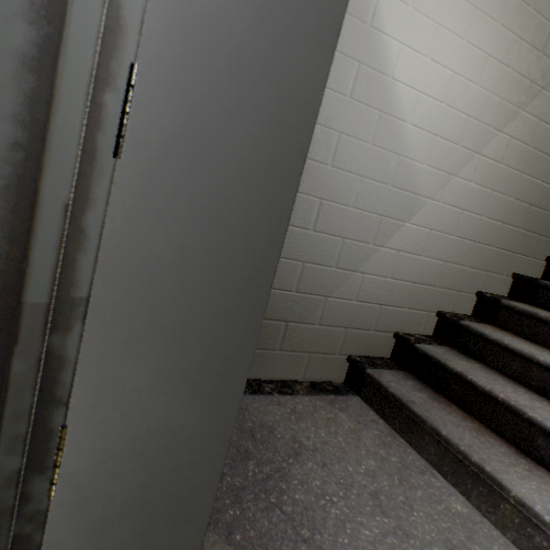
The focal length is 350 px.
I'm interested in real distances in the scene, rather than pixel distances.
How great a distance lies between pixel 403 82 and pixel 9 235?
1871 millimetres

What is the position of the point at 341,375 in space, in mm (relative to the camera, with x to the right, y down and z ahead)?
(390, 591, 2181)

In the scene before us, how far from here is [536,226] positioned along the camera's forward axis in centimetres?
254

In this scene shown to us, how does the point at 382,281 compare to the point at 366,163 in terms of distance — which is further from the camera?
the point at 382,281

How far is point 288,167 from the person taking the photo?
0.73 m

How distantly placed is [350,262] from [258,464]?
110cm

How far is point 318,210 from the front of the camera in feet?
5.85

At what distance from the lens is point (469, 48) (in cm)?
188

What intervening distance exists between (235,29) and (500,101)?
81.7 inches

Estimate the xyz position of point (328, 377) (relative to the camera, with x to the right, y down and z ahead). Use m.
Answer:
(0.31, 0.59, 2.14)

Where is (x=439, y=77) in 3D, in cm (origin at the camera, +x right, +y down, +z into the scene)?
(87, -106, 185)

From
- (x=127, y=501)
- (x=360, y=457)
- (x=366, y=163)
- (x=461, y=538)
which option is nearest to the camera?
(x=127, y=501)

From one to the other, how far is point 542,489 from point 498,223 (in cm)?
156

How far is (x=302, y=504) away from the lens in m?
1.22

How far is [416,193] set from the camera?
202cm

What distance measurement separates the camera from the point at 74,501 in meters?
0.81

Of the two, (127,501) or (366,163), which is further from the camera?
(366,163)

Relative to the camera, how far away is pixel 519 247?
8.31 ft

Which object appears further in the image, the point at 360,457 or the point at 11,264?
the point at 360,457

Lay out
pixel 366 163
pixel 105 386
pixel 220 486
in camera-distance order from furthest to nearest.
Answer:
pixel 366 163, pixel 220 486, pixel 105 386

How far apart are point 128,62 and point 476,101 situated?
82.2 inches

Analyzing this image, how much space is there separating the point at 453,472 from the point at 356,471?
425mm

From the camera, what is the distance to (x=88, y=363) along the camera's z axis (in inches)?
28.9
